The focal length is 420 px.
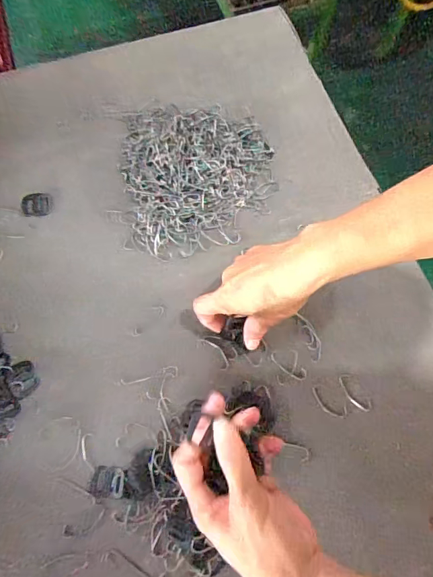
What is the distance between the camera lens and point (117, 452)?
38.0cm

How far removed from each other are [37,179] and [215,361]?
0.928 feet

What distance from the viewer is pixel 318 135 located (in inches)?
20.03

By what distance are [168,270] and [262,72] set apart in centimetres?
29.0

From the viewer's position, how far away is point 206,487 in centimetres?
29.4

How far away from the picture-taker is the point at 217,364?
40.7cm

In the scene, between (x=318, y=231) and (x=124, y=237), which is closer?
(x=318, y=231)

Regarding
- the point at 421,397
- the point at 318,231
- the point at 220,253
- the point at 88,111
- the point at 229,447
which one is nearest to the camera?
the point at 229,447

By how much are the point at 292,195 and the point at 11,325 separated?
0.33m

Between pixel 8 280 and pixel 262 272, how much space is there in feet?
0.88

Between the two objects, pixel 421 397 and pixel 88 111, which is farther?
pixel 88 111

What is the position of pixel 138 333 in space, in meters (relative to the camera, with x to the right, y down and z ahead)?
(-0.077, 0.044, 0.417)

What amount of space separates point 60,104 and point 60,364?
312 millimetres

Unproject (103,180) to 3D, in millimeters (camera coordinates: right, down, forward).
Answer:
(-127, -122, 477)

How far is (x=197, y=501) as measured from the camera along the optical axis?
11.46 inches

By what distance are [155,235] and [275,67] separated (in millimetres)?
275

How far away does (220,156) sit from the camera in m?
0.47

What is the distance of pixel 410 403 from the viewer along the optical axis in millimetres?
391

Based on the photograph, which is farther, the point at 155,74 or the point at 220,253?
the point at 155,74

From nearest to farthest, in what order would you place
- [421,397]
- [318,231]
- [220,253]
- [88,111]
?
[318,231] → [421,397] → [220,253] → [88,111]

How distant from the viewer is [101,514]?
363 mm

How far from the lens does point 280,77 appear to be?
1.739ft

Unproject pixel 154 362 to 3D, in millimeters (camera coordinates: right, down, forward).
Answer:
(-59, 71, 409)
